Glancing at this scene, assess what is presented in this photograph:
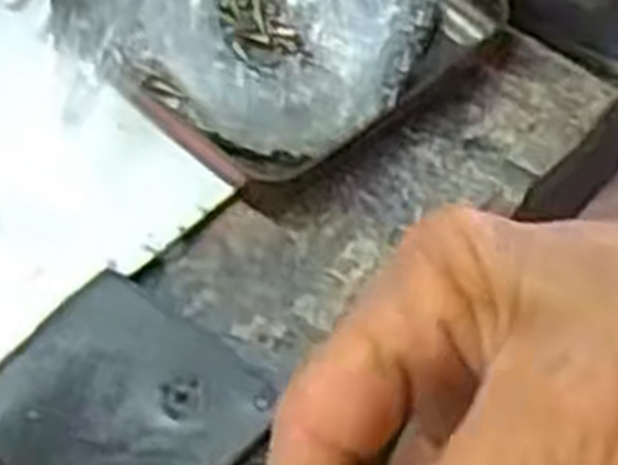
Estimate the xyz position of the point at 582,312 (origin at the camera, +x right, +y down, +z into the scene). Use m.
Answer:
(0.045, 0.013, 0.215)

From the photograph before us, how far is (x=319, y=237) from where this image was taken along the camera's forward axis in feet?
1.075

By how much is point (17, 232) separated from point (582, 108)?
0.155m

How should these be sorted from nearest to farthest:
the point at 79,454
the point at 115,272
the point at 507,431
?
the point at 507,431 < the point at 79,454 < the point at 115,272

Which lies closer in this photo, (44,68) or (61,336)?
(61,336)

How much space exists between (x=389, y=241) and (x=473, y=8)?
8.3 cm

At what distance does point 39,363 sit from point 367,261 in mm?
83

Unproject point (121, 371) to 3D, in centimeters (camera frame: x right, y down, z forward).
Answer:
(-4.1, 3.0, 28.9)

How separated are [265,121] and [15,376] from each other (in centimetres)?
8.7

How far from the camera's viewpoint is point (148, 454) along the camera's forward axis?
0.277 m

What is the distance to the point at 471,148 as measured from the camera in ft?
1.134

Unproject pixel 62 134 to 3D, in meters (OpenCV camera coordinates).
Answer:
(-0.065, -0.026, 0.349)

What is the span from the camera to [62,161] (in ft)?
1.125

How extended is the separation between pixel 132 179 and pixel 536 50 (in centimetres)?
12.2

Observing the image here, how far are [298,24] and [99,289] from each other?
10.4 centimetres

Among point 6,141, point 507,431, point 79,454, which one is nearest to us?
point 507,431

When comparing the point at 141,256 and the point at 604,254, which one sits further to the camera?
the point at 141,256

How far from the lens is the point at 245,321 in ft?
1.019

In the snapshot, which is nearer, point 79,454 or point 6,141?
point 79,454

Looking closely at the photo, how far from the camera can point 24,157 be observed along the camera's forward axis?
0.343 metres

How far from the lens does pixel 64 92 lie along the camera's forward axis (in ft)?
1.168

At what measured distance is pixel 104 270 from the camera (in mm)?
311

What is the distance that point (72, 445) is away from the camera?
278 mm
